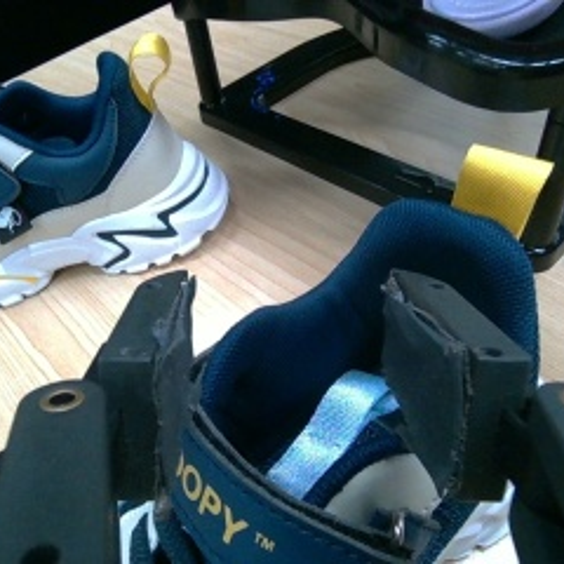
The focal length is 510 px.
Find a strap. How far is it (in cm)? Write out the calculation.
Location: (504, 177)
Edge pixels: (463, 168), (534, 200)
Span in pixels = √((534 − 463)² + (200 − 168)²) = 78 px
True span ≈ 1.9 cm
Distance = focal length × true span / span in pixels = 510 × 1.9 / 78 = 12.4 cm
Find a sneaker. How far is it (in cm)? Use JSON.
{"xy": [71, 182], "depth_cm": 24.7}
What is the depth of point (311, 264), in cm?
27.3
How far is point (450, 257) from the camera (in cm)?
13.2
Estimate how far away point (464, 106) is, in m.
0.346
